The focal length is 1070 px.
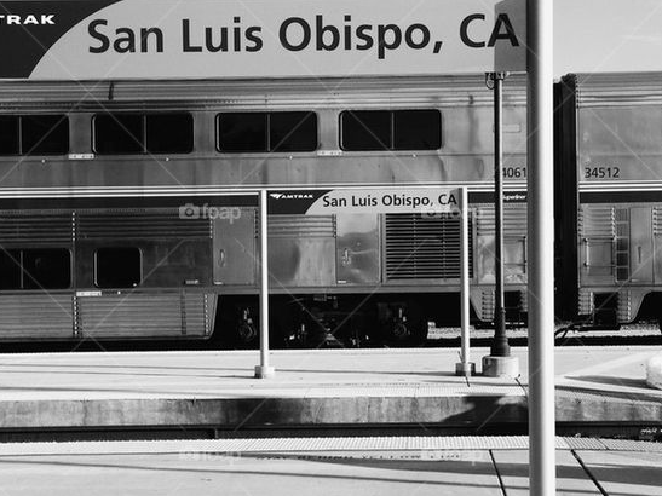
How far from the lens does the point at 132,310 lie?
1685 cm

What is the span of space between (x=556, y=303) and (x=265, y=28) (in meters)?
13.0

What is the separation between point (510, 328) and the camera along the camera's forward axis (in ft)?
64.3

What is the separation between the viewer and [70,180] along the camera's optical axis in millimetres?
17188

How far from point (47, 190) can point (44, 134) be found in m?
0.88

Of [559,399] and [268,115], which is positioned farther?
[268,115]

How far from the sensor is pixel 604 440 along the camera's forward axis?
836 centimetres

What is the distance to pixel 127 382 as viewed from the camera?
11.6 metres

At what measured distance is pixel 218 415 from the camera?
10.1 m

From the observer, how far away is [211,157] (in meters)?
17.0

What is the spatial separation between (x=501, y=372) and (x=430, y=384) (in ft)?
3.47

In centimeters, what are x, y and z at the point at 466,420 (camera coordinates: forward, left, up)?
(1000, -128, -163)

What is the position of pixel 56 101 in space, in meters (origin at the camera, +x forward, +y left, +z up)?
(17.22, 4.25, 2.28)

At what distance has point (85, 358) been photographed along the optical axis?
1494 centimetres

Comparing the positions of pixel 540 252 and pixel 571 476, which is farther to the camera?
pixel 571 476

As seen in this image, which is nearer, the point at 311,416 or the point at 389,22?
the point at 389,22

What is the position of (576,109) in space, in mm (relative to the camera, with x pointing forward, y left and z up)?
(16575, -3835, 2170)

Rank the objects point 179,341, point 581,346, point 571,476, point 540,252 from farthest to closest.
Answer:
point 179,341 > point 581,346 > point 571,476 > point 540,252

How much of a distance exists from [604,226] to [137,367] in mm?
7457

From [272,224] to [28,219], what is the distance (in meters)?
3.79

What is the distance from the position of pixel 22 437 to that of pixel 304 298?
7.47m

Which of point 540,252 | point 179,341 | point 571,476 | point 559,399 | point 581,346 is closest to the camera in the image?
point 540,252

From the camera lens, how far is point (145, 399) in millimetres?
10185
